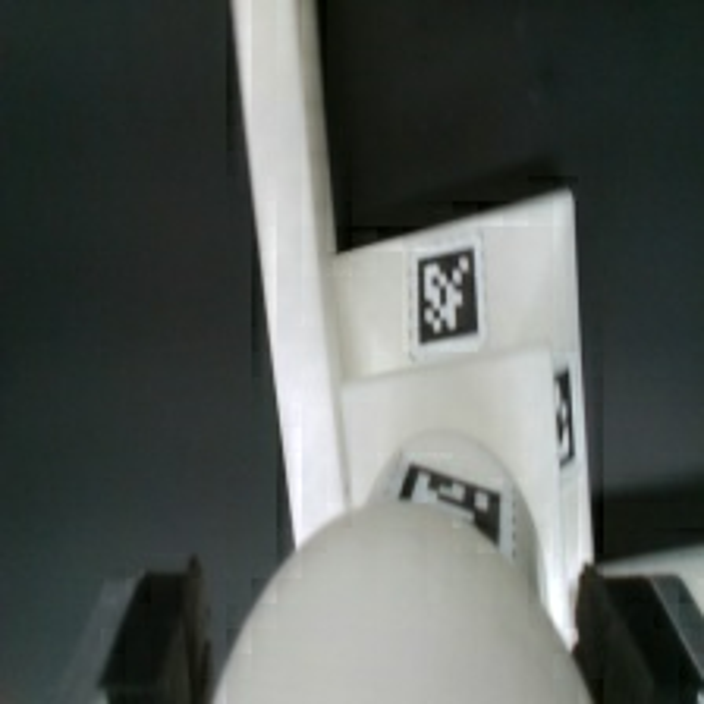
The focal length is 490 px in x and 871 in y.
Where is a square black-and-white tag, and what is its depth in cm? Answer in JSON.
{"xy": [447, 281], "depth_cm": 17.2}
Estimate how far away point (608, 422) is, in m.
0.19
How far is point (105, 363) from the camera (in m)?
0.22
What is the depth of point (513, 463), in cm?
12.9
